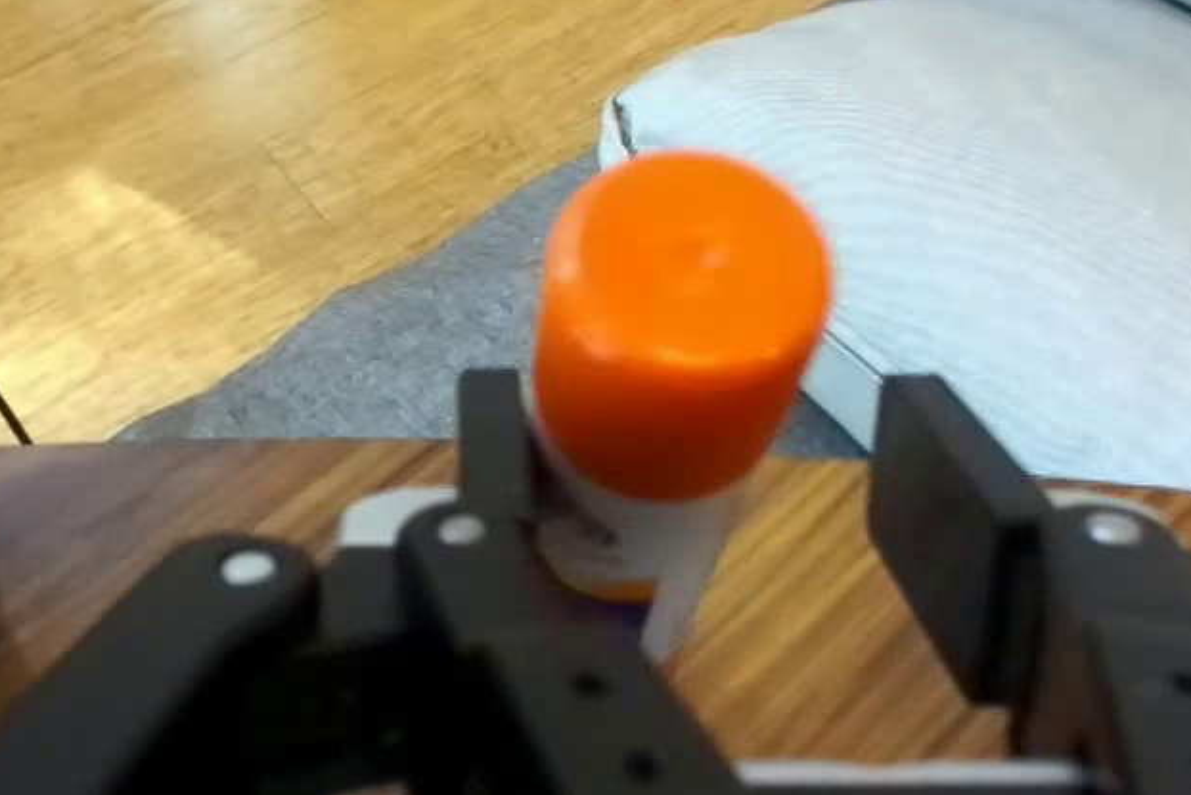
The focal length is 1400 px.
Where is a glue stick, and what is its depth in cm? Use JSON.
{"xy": [680, 263], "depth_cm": 13.1}
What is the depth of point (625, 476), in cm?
14.4
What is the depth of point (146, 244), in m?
1.526
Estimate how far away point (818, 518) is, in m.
0.230
